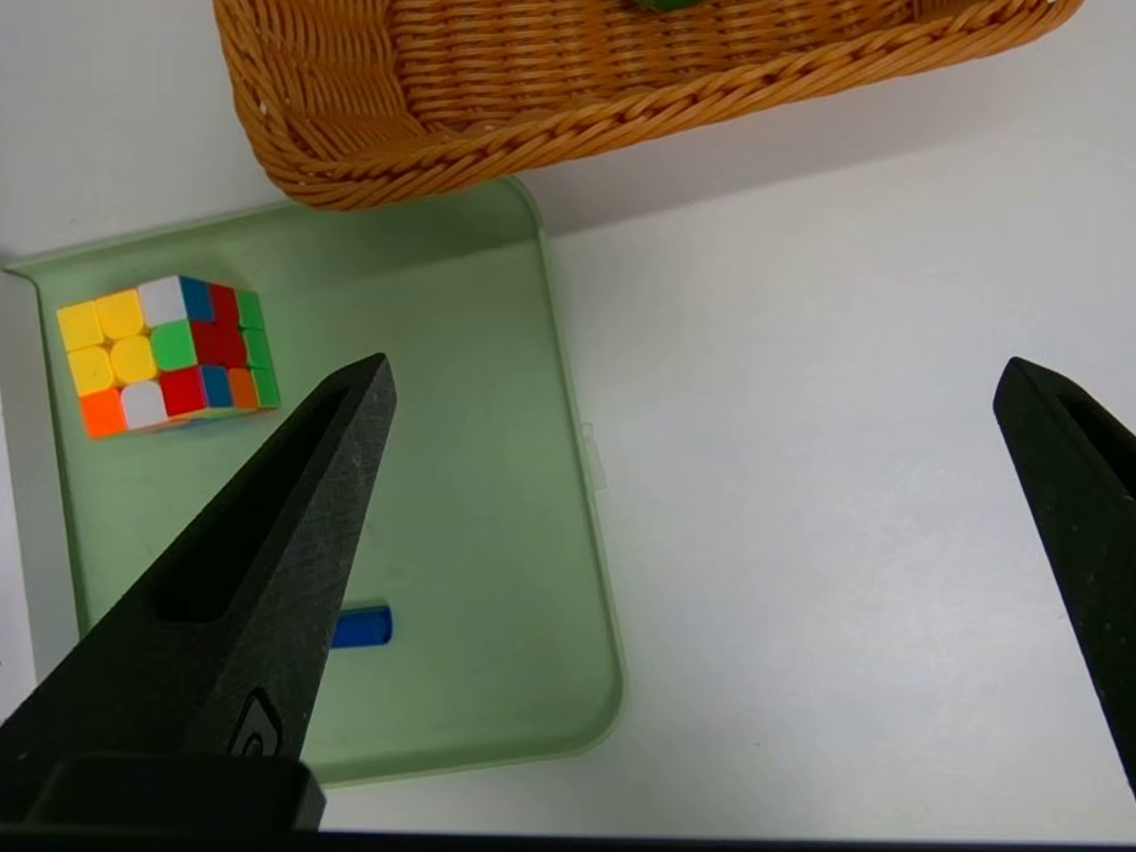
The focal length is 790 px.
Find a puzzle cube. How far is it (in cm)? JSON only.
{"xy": [164, 338], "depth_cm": 31.5}
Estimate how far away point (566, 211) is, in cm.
35.7
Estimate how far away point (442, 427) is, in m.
0.365
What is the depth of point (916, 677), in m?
0.349
